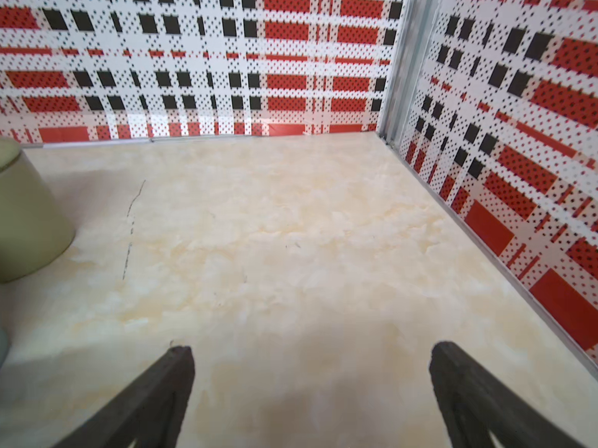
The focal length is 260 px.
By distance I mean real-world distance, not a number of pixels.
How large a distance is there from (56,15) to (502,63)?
0.57 m

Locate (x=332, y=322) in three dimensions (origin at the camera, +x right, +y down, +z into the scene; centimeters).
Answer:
(2.8, 7.5, 21.3)

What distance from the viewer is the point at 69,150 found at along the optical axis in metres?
0.39

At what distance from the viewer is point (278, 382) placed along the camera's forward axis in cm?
18.0

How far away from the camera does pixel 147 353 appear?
0.19 m

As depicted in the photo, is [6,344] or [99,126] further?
[99,126]

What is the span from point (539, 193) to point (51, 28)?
639mm

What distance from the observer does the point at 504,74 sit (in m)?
0.29

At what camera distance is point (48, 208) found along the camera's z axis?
0.23 meters

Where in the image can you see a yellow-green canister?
(0, 208)

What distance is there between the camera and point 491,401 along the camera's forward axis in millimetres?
67

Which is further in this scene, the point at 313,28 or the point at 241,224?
the point at 313,28

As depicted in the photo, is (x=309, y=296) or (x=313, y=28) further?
(x=313, y=28)

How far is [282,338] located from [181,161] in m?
0.29

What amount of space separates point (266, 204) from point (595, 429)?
1.047ft

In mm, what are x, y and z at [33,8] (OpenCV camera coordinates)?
(-339, -257, 337)

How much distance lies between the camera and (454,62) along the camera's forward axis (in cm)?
35.9

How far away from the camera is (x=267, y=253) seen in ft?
0.86
